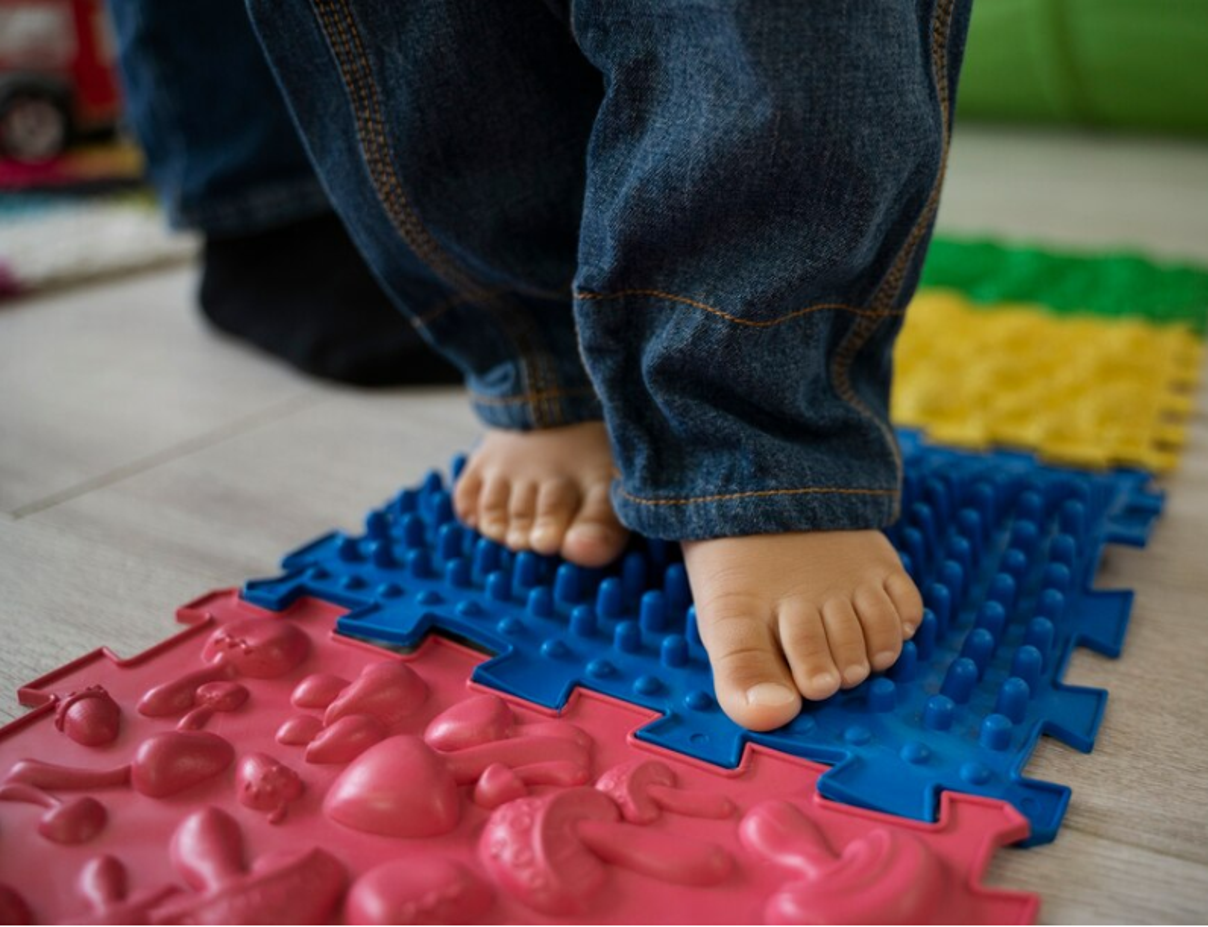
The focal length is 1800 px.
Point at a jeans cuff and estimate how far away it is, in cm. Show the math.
Pixel: (755, 512)
Endpoints: (618, 515), (897, 509)
Size in pixels = √((897 − 618)² + (515 − 509)²) = 279 px
True size ≈ 8.2 cm
Distance = focal length × true size / size in pixels = 1800 × 8.2 / 279 = 52.9 cm
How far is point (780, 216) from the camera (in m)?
0.51
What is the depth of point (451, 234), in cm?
57.7
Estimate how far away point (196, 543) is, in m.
0.60
